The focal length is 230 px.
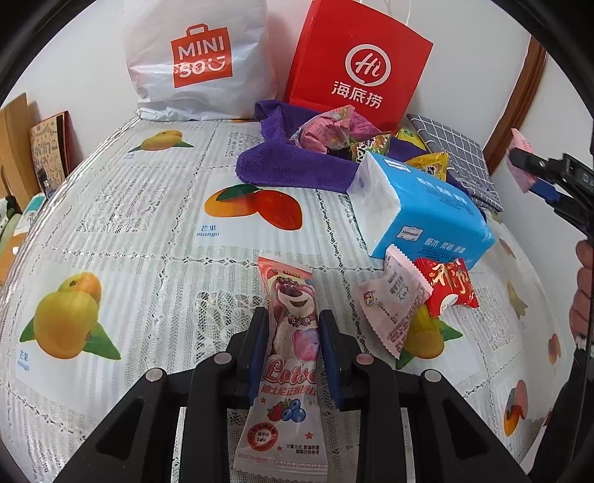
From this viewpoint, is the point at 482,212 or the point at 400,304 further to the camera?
the point at 482,212

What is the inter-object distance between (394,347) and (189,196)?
0.637 feet

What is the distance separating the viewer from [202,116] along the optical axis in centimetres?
29.9

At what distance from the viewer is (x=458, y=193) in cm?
20.1

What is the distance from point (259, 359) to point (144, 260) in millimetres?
106

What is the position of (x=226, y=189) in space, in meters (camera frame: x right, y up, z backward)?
(-0.059, 0.061, -0.191)

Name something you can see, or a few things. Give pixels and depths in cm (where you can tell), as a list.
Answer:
- red packet (449,286): 15.7 cm
- white Miniso plastic bag (201,63)
- pale pink packet (394,301): 14.1 cm
- tissue pack (427,212): 15.0 cm
- fruit-print tablecloth (130,230): 13.9 cm

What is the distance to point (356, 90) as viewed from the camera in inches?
12.34

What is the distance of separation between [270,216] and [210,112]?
0.260 m

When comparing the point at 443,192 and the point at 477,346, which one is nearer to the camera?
the point at 477,346

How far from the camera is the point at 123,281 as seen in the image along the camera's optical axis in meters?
0.115

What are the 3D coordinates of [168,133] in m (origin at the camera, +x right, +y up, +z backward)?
(-0.172, 0.171, -0.247)

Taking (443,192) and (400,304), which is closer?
(400,304)

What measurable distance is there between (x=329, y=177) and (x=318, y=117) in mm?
79

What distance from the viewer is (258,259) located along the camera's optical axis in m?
0.143

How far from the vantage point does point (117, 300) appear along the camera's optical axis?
107 mm

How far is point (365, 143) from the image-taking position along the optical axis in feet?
0.794

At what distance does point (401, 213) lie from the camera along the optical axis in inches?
5.80
